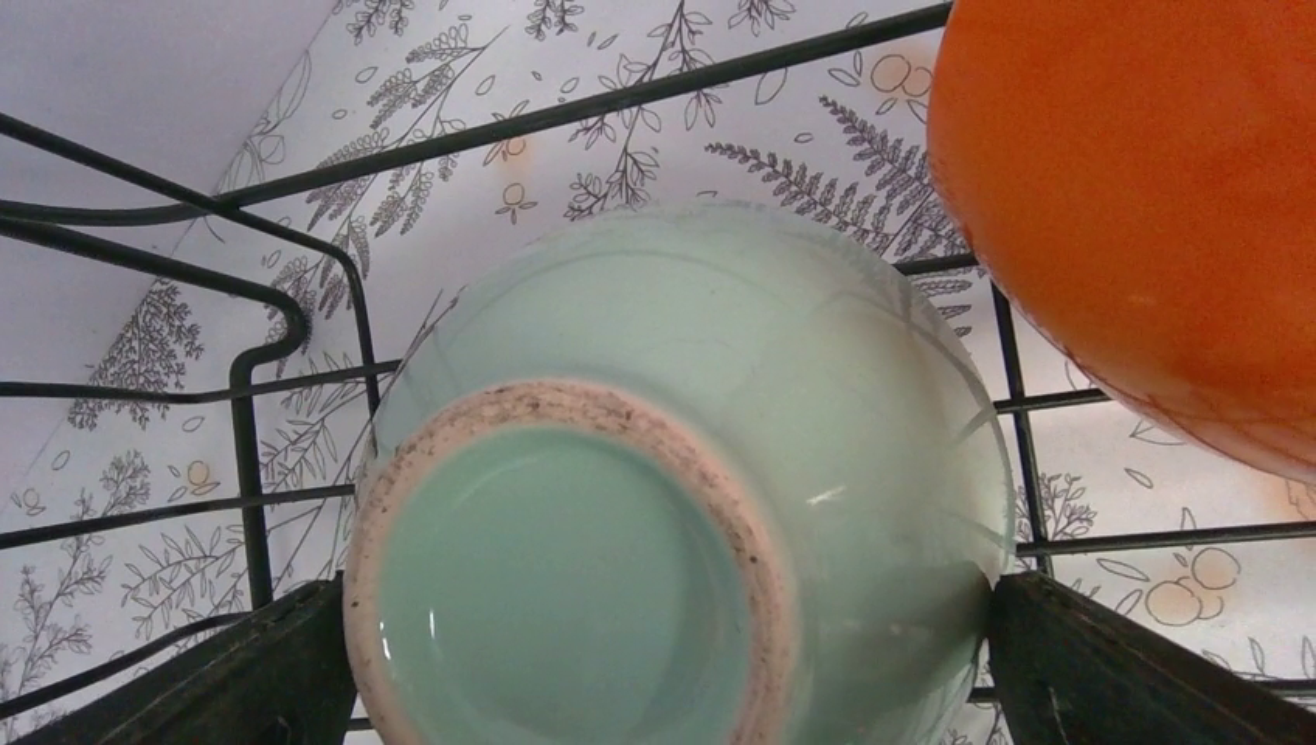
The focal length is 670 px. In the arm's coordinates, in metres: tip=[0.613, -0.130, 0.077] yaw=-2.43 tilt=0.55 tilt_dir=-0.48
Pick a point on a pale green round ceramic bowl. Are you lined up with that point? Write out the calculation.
Pale green round ceramic bowl: at (688, 492)
Going straight down, the gripper lands at: (673, 613)
Offset right in the picture ~ 0.007 m
Offset up in the picture ~ 0.019 m
Picture right, in the arm's axes = (cos(yaw), sin(yaw)) = (cos(-2.43), sin(-2.43)) = (-0.757, -0.653)
Picture up, in the arm's axes = (-sin(yaw), cos(yaw)) = (0.653, -0.757)
Move = offset right * picture right + offset up * picture up = 0.007 * (-0.757, -0.653) + 0.019 * (0.653, -0.757) = (0.007, -0.019) m
New position = tip + move = (0.613, -0.130) + (0.007, -0.019) = (0.620, -0.149) m
Length of the move = sqrt(0.007**2 + (-0.019)**2) = 0.02025 m
Lined up (within 0.02 m)? 0.02025 >= 0.02, so no
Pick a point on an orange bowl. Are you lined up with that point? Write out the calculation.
Orange bowl: at (1121, 117)
Going straight down, the gripper lands at: (673, 613)
Offset right in the picture ~ 0.049 m
Offset up in the picture ~ 0.053 m
Picture right, in the arm's axes = (cos(yaw), sin(yaw)) = (cos(-2.43), sin(-2.43)) = (-0.757, -0.653)
Picture up, in the arm's axes = (-sin(yaw), cos(yaw)) = (0.653, -0.757)
Move = offset right * picture right + offset up * picture up = 0.049 * (-0.757, -0.653) + 0.053 * (0.653, -0.757) = (-0.002, -0.072) m
New position = tip + move = (0.613, -0.130) + (-0.002, -0.072) = (0.611, -0.202) m
Length of the move = sqrt((-0.002)**2 + (-0.072)**2) = 0.072 m
Lined up (within 0.02 m)? 0.072 >= 0.02, so no
